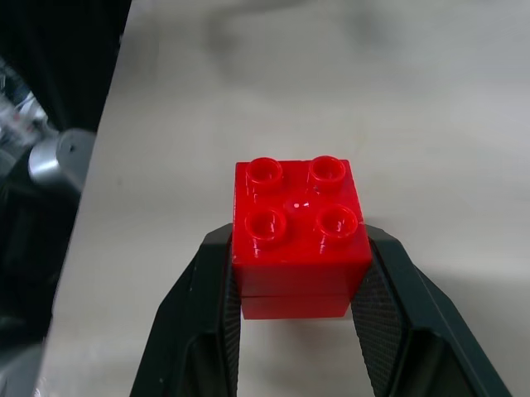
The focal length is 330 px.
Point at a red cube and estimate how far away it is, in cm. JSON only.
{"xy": [301, 246], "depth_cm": 7.3}
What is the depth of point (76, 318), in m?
0.117
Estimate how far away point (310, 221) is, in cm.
7.7
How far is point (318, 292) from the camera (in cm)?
8.2
